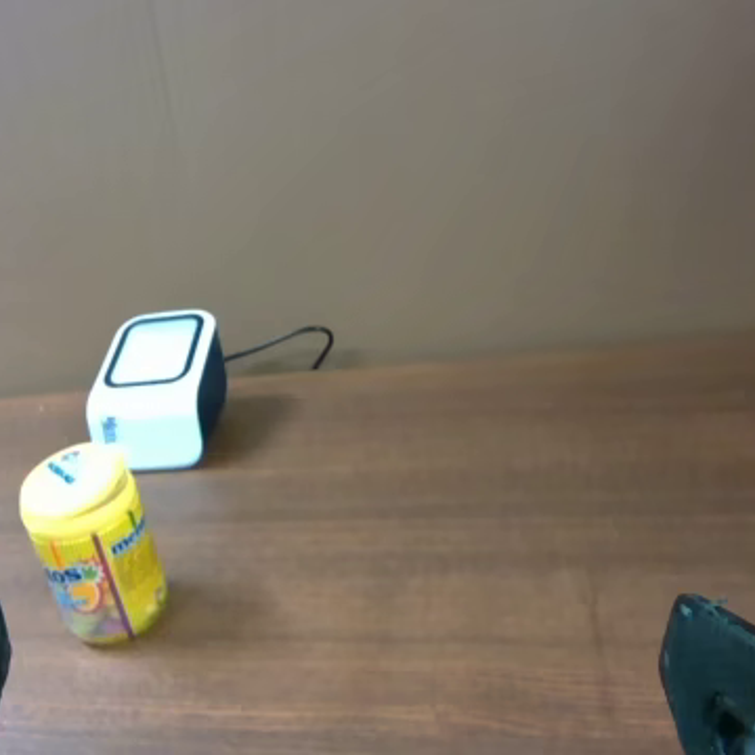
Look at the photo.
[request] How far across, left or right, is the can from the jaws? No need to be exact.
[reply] left by 12 cm
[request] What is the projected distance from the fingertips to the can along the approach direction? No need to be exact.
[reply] ~20 cm
